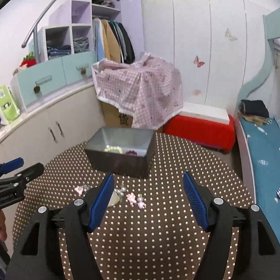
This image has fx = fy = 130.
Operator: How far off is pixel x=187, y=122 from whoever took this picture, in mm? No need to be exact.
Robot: 1257
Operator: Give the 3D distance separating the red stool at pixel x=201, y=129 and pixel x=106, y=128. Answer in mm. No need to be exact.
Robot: 1122
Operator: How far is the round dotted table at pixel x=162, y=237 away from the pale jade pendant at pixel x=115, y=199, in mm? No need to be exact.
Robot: 113
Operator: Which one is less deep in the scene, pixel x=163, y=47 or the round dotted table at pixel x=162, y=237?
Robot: round dotted table at pixel x=162, y=237
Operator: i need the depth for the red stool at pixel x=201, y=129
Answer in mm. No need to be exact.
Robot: 1220
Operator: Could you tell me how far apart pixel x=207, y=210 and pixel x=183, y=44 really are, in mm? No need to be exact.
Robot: 1558
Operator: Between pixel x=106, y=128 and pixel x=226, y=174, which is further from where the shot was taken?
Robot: pixel x=106, y=128
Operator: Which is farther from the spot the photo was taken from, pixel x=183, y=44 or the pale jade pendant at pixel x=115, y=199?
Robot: pixel x=183, y=44
